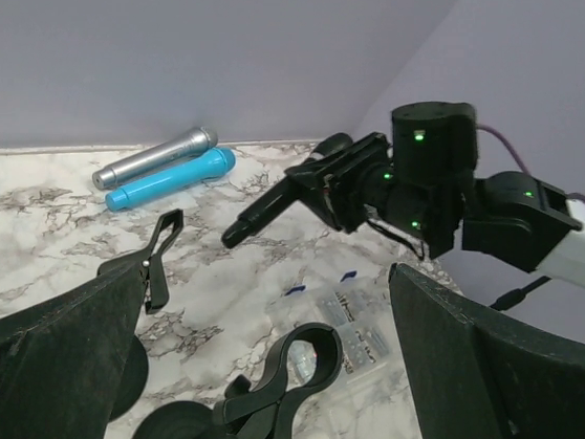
<question>What's the camera depth reading for the silver microphone at (155, 156) (mm)?</question>
<answer>Around 624 millimetres.</answer>
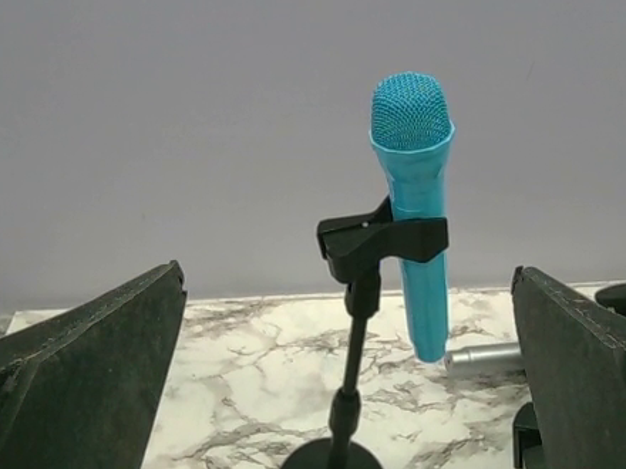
<question>What's the camera depth reading for the blue microphone at (413, 205) (mm)?</question>
<answer>Around 341 millimetres.</answer>
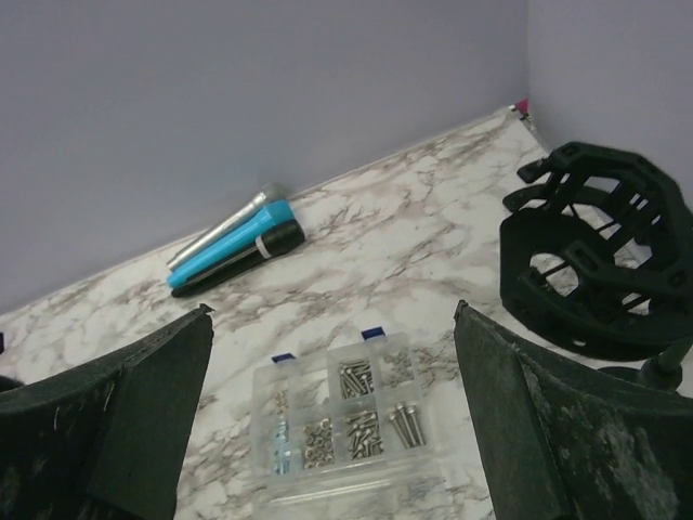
<question>What's the camera depth reading for the shock mount at (590, 265) (mm)?</question>
<answer>Around 167 millimetres.</answer>
